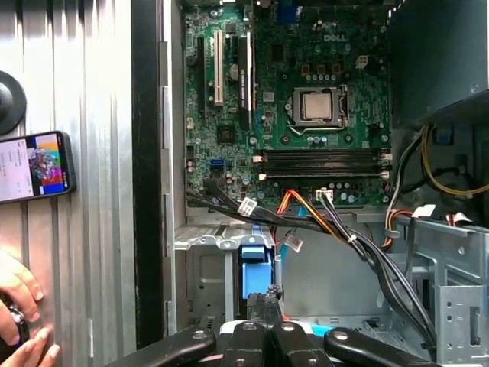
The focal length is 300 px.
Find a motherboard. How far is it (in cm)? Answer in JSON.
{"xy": [306, 99], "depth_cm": 35.7}
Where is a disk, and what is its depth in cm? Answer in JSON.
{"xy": [257, 264], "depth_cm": 22.3}
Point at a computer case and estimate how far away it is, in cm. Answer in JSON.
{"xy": [146, 153], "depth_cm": 20.6}
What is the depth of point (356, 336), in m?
0.108
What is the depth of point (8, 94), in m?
0.376
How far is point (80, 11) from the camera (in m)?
0.381
